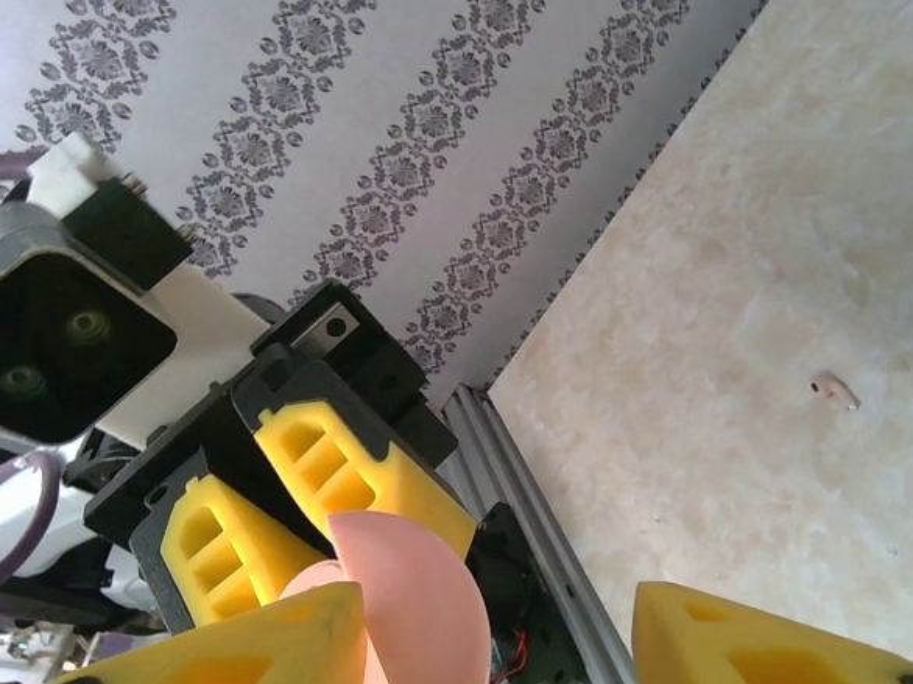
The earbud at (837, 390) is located 0.362 m from the end effector's fingertips.
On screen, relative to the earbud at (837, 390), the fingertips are lower.
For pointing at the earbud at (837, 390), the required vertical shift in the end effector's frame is down.
